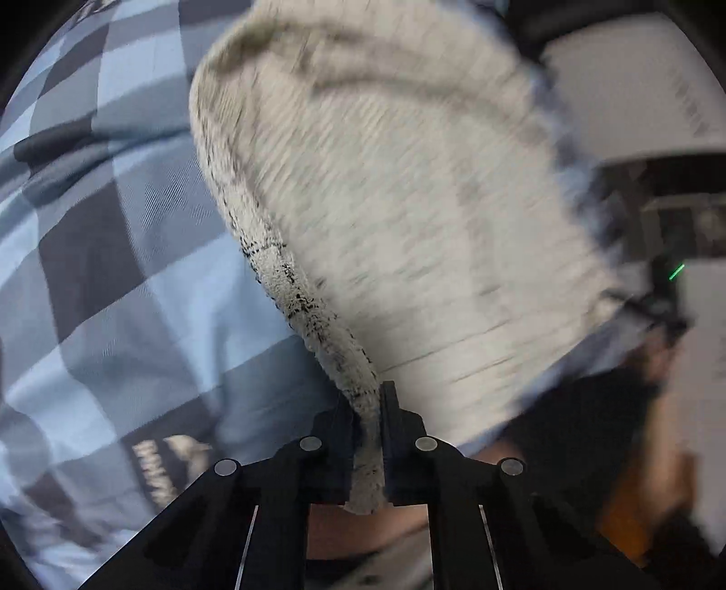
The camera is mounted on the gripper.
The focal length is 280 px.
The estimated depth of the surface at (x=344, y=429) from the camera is 3.6 in.
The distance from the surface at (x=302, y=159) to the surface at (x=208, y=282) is 4.0 in.
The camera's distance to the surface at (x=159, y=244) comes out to 5.1 in.
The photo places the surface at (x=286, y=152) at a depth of 6.3 in.
